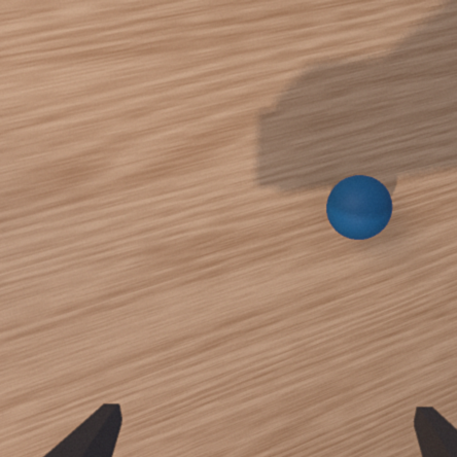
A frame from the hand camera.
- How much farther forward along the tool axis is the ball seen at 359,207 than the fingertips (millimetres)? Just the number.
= 129
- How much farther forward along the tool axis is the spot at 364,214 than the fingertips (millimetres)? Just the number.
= 128
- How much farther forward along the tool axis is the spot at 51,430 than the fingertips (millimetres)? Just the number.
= 93
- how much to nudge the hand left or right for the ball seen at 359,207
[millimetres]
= right 51
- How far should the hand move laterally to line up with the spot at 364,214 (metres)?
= right 0.054
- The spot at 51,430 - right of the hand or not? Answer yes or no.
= No
